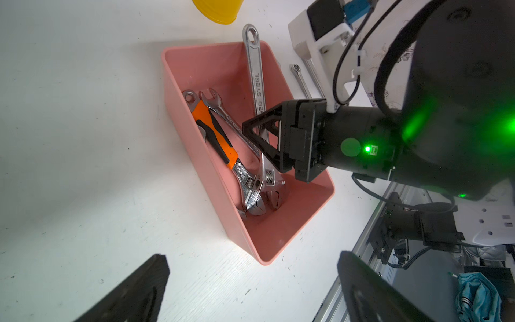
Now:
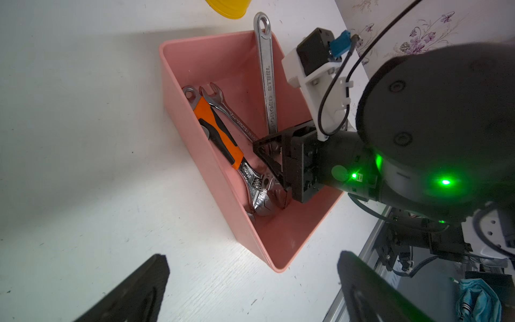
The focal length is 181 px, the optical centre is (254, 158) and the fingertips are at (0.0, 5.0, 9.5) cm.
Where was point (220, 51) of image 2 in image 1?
[215, 59]
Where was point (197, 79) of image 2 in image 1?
[196, 84]
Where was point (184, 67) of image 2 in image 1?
[184, 72]
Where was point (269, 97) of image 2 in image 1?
[259, 102]
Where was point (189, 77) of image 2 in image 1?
[189, 82]
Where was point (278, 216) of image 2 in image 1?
[269, 217]
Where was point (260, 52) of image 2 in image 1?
[249, 61]
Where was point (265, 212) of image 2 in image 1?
[257, 211]
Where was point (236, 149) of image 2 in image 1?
[231, 149]
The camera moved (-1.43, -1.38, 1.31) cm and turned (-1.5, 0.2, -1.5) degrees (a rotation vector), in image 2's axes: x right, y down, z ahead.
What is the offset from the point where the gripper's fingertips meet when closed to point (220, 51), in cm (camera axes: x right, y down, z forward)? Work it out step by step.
Same point in image 1: (215, 59)
Lens distortion: small
With the camera's turn undone = (215, 59) rotated by (1.5, -0.2, 1.5) degrees = (216, 52)
Parallax in x = 216 - 220 = -4 px, too small to triangulate
Depth ≈ 21.4 cm
Right of the camera ≈ -4.1 cm
Down from the camera ≈ -12.0 cm
Offset = (right, down, depth) - fingertips = (-4.1, -12.0, 21.4) - (0.0, 5.0, 9.5) = (-4.1, -17.0, 11.9) cm
Between the fingers? no
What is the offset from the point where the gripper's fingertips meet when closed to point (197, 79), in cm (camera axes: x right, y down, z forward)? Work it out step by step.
Same point in image 1: (196, 84)
Lens distortion: small
With the camera's turn undone = (196, 84) rotated by (1.5, -0.2, 1.5) degrees = (197, 77)
Parallax in y = 77 - 79 = -2 px, too small to triangulate
Depth ≈ 24.2 cm
Right of the camera ≈ -7.7 cm
Down from the camera ≈ -10.0 cm
Offset = (right, down, depth) - fingertips = (-7.7, -10.0, 24.2) - (0.0, 5.0, 9.5) = (-7.7, -15.0, 14.7) cm
Between the fingers? no
